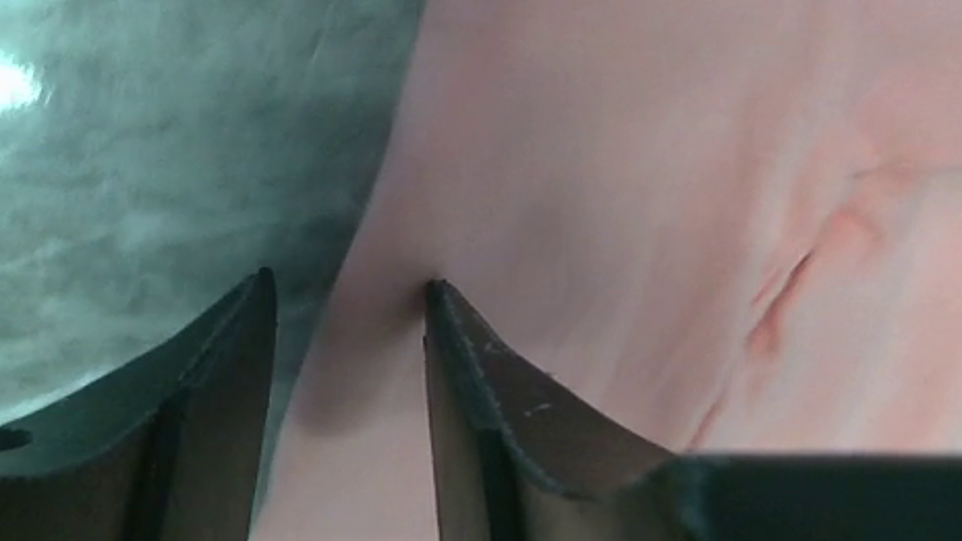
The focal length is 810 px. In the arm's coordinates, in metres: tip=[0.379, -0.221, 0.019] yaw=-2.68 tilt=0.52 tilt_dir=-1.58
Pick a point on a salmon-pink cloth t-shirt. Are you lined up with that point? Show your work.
Salmon-pink cloth t-shirt: pixel (722, 127)
Where the gripper would land: (341, 279)
Error right in the picture ≈ 0.076 m
Error up in the picture ≈ 0.026 m
Picture right, in the arm's axes = (cos(yaw), sin(yaw)) = (cos(-2.68), sin(-2.68)) = (-0.895, -0.445)
Picture up, in the arm's axes = (-sin(yaw), cos(yaw)) = (0.445, -0.895)
Move = error right × picture right + error up × picture up = 0.076 × (-0.895, -0.445) + 0.026 × (0.445, -0.895) = (-0.056, -0.057) m
New position = tip + move = (0.379, -0.221) + (-0.056, -0.057) = (0.323, -0.278) m
Length of the move = √((-0.056)² + (-0.057)²) = 0.080 m
Lined up (within 0.02 m)? 0.080 ≥ 0.02, so no
